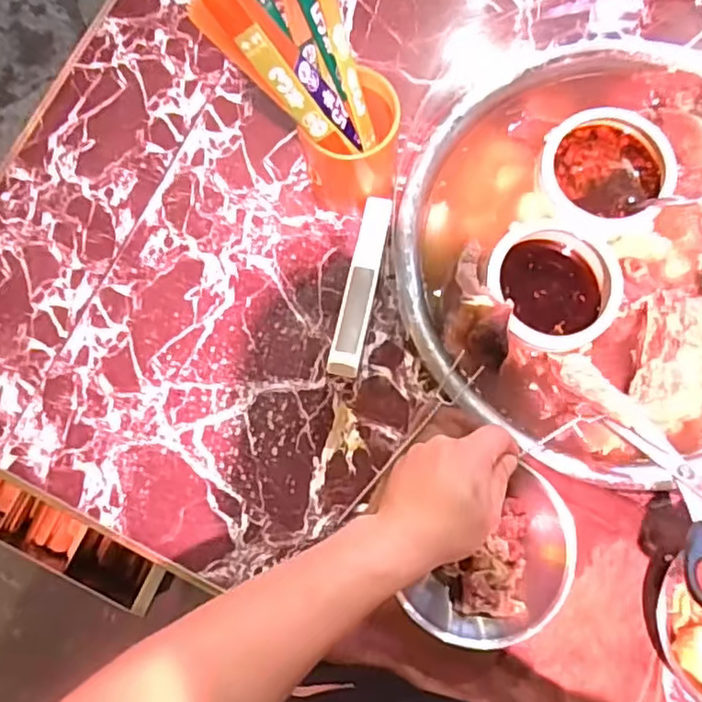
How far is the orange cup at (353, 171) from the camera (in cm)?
56.9
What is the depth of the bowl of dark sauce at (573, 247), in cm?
60.8
